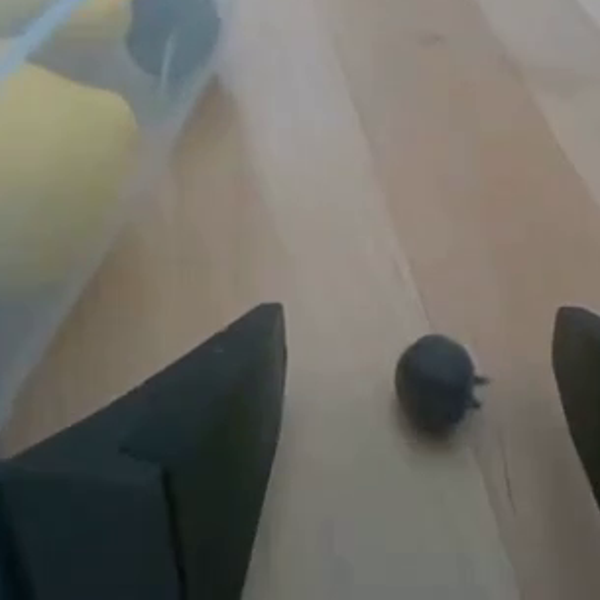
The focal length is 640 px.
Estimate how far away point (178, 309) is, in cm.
13.6
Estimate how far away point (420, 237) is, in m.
0.150
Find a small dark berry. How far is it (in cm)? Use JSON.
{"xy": [437, 380], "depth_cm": 11.6}
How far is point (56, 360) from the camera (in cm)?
12.6
